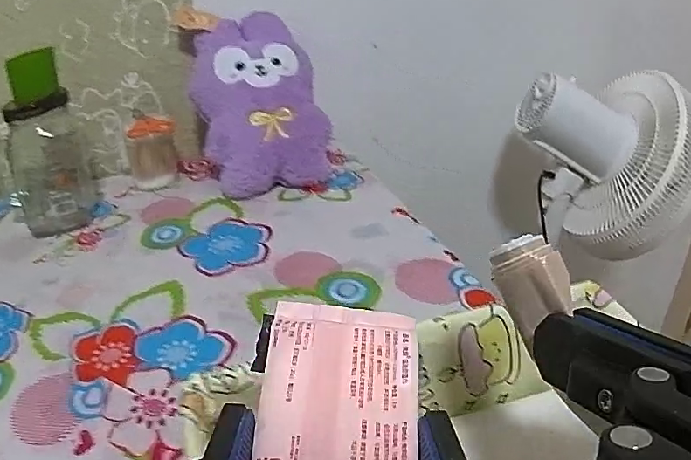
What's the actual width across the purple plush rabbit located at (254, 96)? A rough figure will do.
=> 5 in
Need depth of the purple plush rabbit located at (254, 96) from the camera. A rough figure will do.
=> 21 in
